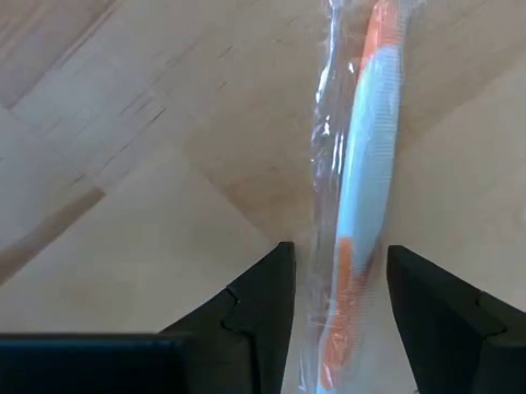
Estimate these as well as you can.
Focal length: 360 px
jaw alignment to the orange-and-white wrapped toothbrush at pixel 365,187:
Right: 0.6 cm and up: 2.4 cm
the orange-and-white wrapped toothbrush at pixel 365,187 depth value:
10.1 cm
